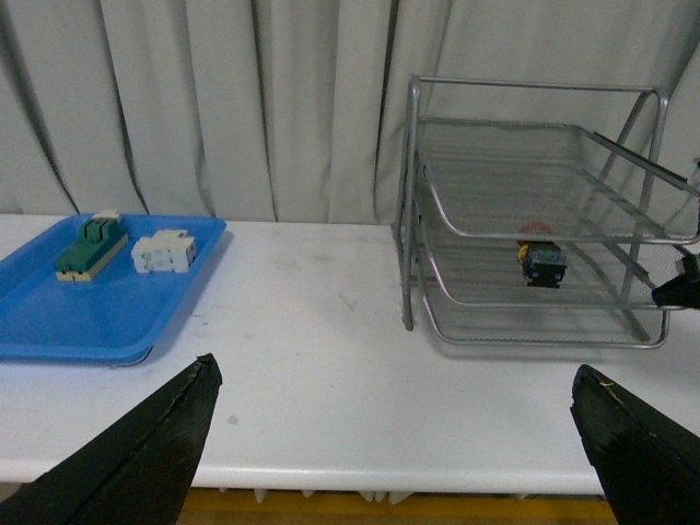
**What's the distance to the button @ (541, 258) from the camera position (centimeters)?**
about 48.7 centimeters

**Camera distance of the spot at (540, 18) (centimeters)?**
about 56.6 centimeters

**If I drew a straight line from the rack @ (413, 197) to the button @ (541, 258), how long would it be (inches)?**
about 6.2 inches

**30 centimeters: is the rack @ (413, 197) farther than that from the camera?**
yes

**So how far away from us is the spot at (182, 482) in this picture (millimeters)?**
about 85 millimeters

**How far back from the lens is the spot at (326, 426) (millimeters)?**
about 397 millimeters

